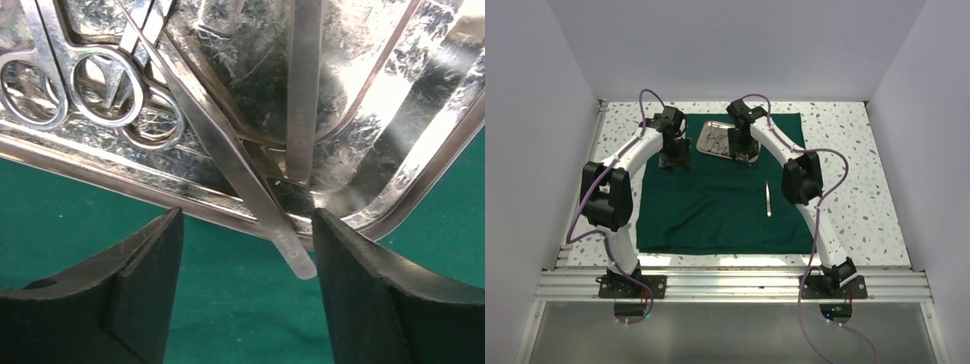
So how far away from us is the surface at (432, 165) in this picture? About 0.138 m.
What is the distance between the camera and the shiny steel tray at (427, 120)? About 0.128 m.
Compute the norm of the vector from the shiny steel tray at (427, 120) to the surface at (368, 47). About 0.036 m.
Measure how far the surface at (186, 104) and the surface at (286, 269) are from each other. About 0.095 m.
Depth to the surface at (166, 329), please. About 0.121 m.
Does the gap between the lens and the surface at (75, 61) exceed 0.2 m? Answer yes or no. No.
